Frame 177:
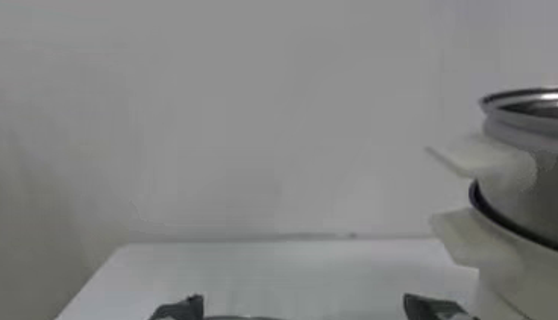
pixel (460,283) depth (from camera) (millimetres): 558
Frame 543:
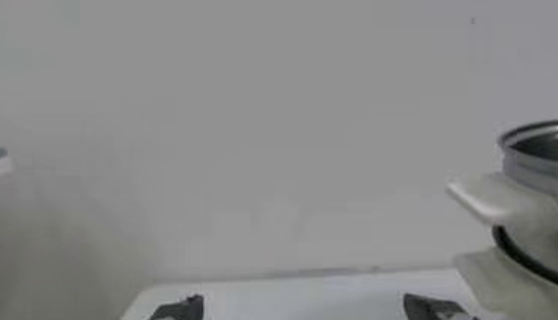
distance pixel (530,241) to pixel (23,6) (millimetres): 653
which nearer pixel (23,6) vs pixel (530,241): pixel (530,241)
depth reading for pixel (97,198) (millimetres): 699
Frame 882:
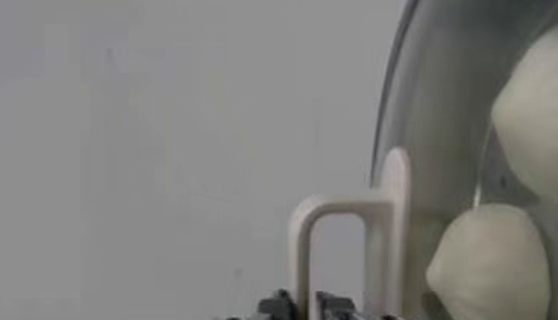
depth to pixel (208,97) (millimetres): 529
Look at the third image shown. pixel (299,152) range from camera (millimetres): 532
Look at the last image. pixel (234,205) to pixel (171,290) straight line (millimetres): 115
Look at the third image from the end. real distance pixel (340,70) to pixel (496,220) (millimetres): 375
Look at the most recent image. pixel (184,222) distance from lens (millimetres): 531
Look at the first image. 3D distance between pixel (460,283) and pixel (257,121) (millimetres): 323
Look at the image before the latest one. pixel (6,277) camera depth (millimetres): 729
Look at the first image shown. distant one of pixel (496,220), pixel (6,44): pixel (6,44)
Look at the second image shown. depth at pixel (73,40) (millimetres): 662
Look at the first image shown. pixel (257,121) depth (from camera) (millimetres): 669
